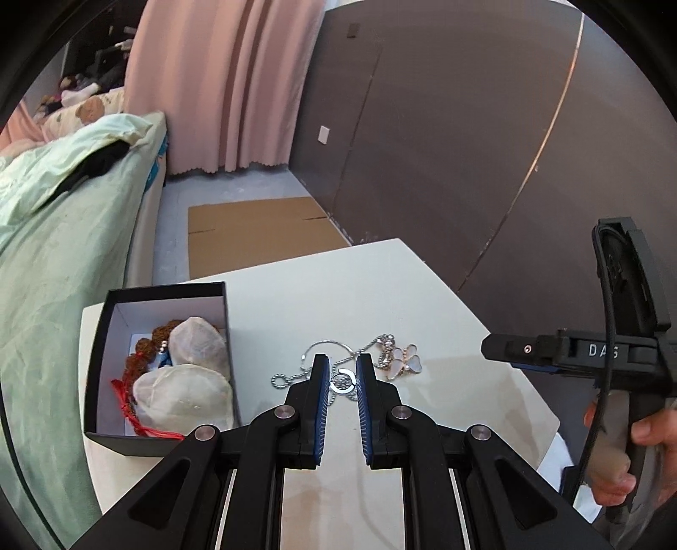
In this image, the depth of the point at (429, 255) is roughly 30.3 inches.
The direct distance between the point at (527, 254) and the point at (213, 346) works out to 25.0 inches.
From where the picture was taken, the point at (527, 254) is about 19.4 inches away.
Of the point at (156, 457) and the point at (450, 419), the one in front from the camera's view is the point at (156, 457).
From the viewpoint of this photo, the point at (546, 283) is 18.1 inches away.
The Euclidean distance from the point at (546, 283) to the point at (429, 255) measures 14.9 inches.
